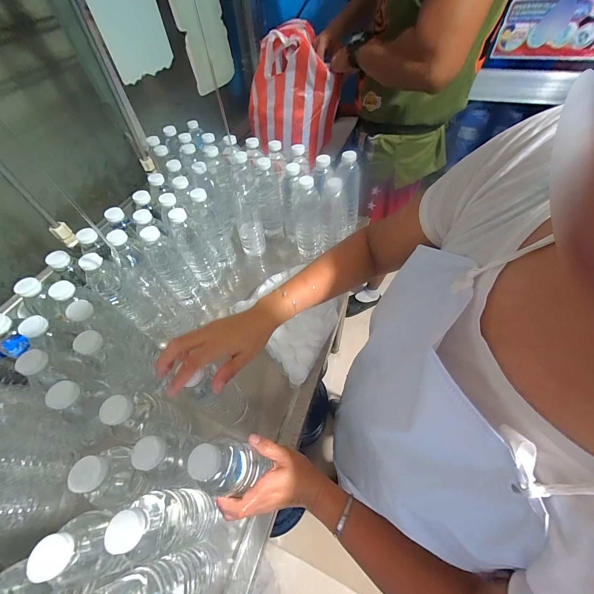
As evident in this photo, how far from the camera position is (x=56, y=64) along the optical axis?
0.691m

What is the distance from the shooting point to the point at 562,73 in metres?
1.076

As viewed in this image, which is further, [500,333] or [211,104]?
[211,104]

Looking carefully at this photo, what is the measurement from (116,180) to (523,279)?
0.929 meters

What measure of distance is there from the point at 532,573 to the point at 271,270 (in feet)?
2.011

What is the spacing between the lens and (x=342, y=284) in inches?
16.07

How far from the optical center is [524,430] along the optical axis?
0.165 meters

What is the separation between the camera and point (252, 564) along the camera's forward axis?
36.6cm

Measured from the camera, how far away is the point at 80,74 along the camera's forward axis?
0.712 meters

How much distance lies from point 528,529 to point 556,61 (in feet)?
5.215

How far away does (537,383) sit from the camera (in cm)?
16.3

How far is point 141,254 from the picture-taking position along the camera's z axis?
0.509 metres

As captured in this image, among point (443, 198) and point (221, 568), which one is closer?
point (443, 198)

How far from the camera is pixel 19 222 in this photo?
578mm

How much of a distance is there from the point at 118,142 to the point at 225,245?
422 mm

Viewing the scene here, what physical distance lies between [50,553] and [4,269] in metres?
0.563

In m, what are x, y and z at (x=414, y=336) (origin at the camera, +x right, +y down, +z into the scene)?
(0.115, 0.039, 0.259)

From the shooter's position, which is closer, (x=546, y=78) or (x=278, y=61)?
(x=278, y=61)

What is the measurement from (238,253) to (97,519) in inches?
23.84

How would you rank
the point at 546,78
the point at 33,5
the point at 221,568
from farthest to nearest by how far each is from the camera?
the point at 546,78
the point at 33,5
the point at 221,568

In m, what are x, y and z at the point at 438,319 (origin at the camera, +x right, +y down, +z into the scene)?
(0.126, 0.020, 0.235)

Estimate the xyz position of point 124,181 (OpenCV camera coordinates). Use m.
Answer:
(-0.501, -0.337, 0.766)

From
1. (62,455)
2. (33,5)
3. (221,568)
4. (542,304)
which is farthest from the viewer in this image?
(33,5)
